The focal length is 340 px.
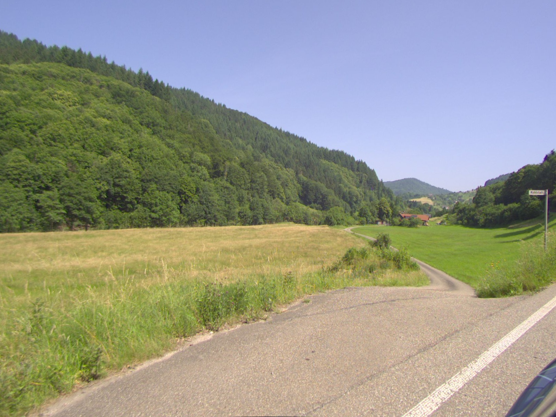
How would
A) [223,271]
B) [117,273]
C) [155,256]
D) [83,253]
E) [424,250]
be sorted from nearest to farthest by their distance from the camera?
[117,273], [223,271], [155,256], [83,253], [424,250]

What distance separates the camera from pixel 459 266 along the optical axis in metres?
49.3

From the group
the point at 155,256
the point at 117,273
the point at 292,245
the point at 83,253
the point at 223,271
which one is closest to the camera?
the point at 117,273

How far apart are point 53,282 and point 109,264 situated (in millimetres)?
10471

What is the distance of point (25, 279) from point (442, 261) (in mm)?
56763

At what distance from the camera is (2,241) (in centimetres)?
6455

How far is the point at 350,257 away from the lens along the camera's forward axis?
4321 cm

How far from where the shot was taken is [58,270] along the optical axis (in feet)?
129

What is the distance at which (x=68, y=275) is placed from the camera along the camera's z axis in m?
34.9

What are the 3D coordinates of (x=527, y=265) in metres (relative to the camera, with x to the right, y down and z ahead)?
(5.58, 1.22, 7.85)

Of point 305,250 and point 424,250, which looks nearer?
point 305,250

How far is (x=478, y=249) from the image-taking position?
72743 millimetres

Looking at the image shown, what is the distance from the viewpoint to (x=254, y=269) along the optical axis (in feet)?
158

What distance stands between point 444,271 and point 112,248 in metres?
54.5

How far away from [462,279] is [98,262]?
42738 millimetres

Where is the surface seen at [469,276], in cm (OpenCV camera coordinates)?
(1904, 647, 3475)

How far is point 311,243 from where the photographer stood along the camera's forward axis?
7982cm

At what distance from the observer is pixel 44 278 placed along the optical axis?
35.4 meters

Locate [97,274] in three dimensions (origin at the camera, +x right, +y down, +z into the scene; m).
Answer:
(-19.94, 6.99, 37.86)

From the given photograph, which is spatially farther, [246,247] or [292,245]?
[292,245]

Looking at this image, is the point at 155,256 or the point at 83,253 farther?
the point at 83,253

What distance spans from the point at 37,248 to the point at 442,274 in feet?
204

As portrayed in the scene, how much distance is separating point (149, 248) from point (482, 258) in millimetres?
57840
